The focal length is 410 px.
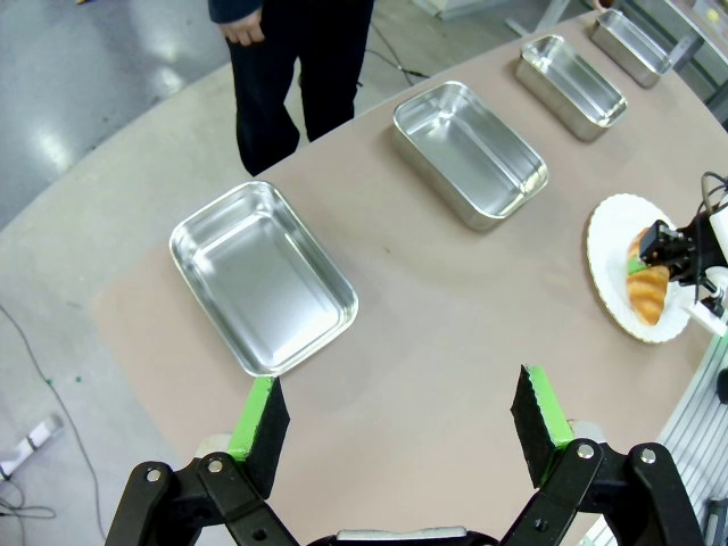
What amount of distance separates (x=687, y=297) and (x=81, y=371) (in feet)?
5.309

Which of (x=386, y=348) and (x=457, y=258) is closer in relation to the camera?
(x=386, y=348)

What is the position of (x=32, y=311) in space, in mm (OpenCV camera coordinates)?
(-1262, 122, 1208)

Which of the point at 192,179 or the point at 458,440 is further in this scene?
the point at 192,179

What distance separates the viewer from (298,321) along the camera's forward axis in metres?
0.427

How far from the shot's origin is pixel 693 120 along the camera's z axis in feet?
2.104

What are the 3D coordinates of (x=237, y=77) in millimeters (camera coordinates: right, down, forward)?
(-312, -495, 902)

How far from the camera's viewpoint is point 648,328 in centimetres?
46.4

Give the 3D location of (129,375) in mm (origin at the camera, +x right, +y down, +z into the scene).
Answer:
(-254, 105, 389)

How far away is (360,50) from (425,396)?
89.2cm

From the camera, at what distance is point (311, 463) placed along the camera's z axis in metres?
0.383

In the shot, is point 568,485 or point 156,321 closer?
point 568,485

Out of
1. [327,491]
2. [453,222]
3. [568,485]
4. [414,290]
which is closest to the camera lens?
[568,485]

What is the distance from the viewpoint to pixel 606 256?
49.0 centimetres

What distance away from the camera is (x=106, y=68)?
1.578 m

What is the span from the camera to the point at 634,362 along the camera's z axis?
0.457 metres

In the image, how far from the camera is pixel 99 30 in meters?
1.645

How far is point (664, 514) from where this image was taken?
0.211 ft

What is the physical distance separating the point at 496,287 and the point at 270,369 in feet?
0.885

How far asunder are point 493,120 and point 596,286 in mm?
249

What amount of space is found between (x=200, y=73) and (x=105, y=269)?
38.23 inches

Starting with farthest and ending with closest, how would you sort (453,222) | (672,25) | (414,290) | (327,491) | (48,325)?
(672,25) > (48,325) > (453,222) > (414,290) > (327,491)

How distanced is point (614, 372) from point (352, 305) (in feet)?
1.143
